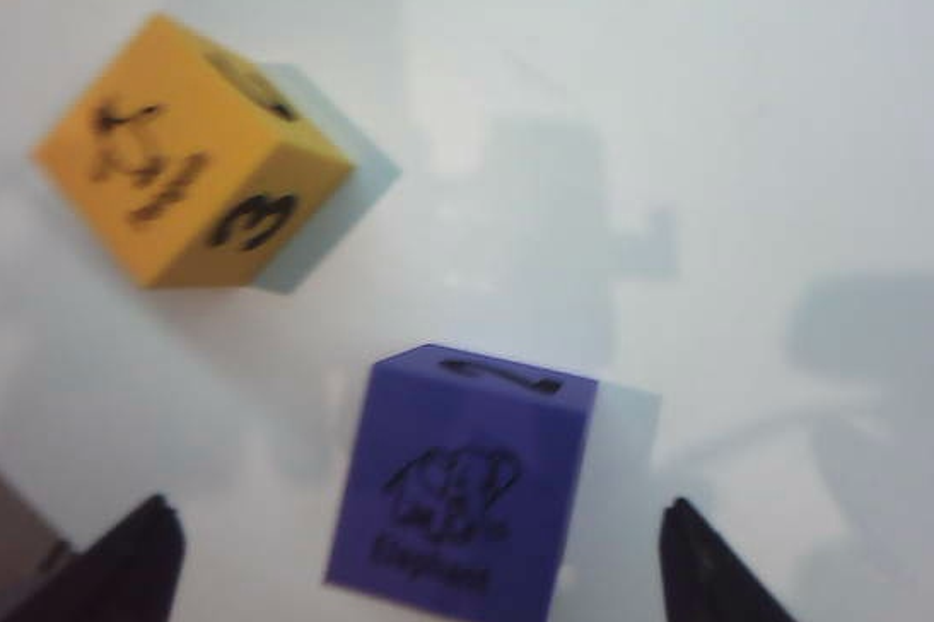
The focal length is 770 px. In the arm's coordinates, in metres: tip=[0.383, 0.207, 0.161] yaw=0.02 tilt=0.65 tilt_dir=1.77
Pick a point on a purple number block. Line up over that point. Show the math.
Purple number block: pixel (460, 491)
Where the gripper would land: (507, 424)
Gap right in the image ≈ -0.010 m
Gap up in the image ≈ -0.016 m
Image right, in the arm's axes = (cos(yaw), sin(yaw)) = (cos(0.02), sin(0.02)) = (1.000, 0.020)
Image up, in the arm's axes = (-sin(yaw), cos(yaw)) = (-0.020, 1.000)
Move = gap right * image right + gap up * image up = -0.010 * (1.000, 0.020) + (-0.016) * (-0.020, 1.000) = (-0.010, -0.016) m
New position = tip + move = (0.383, 0.207) + (-0.010, -0.016) = (0.373, 0.191) m
Distance to move = sqrt((-0.010)^2 + (-0.016)^2) = 0.019 m
Lined up to begin with (within 0.02 m)? 0.019 < 0.02, so yes
